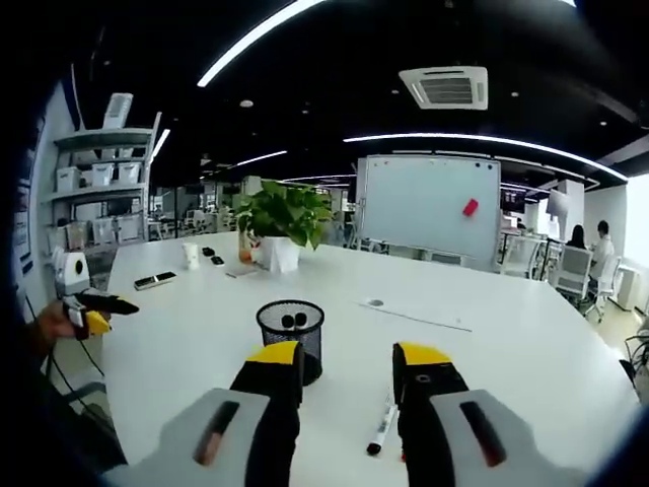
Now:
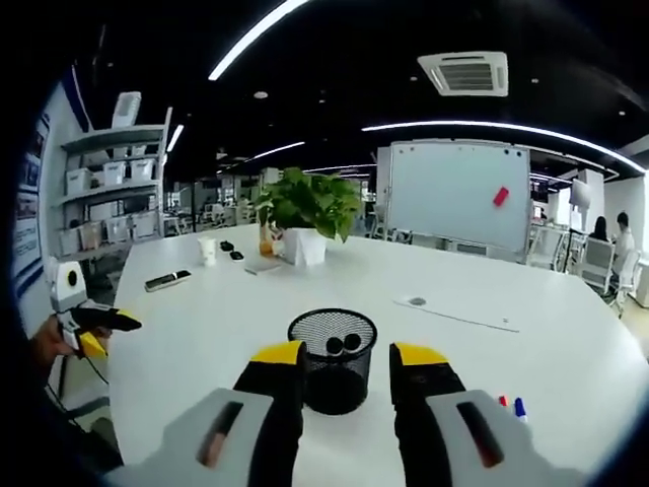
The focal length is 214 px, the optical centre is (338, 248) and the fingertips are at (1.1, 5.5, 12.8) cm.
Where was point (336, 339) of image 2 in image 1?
[288, 317]
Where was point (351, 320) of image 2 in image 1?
[307, 309]
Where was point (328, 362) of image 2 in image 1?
[284, 336]
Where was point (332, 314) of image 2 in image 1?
[292, 304]
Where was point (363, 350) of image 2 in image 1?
[312, 327]
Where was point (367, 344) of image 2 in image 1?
[316, 323]
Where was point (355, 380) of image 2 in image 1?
[310, 362]
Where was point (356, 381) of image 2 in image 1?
[311, 363]
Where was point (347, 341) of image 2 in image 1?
[297, 318]
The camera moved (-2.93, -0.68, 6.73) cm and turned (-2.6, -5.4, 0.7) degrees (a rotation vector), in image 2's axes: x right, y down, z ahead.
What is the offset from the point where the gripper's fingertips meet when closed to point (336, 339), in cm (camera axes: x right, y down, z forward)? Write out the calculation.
Match in image 1: (288, 317)
Lens distortion: small
Corrected for the turn = (288, 317) rotated by (2.6, 5.4, -0.7) degrees = (310, 306)
Shift in y = 306 - 339 = -33 px
Pixels from centre = 306 - 248 = 58 px
Depth = (focal length * move down - pixels from centre * move ahead) / shift = (214 * (-0.68) - 58 * 6.73) / (-33) = (-145.52 - 390.34) / (-33) = -535.86 / (-33) = 16.2 cm
Right of the camera: about -0.2 cm
Down from the camera: about 7.4 cm
From the fingertips = (right, down, depth) - fingertips = (-0.2, 7.4, 16.2) - (1.1, 5.5, 12.8) = (-1.3, 1.9, 3.4) cm
Would the fingertips close on that exact spot? no
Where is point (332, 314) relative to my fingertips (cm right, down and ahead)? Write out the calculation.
Match in image 1: (292, 304)
Lens distortion: too large to triangulate
Depth: about 23.9 cm
Right of the camera: about -0.8 cm
Down from the camera: about 7.6 cm
From the fingertips = (right, down, depth) - fingertips = (-0.8, 7.6, 23.9) - (1.1, 5.5, 12.8) = (-1.9, 2.1, 11.1) cm
Would the fingertips close on that exact spot? no
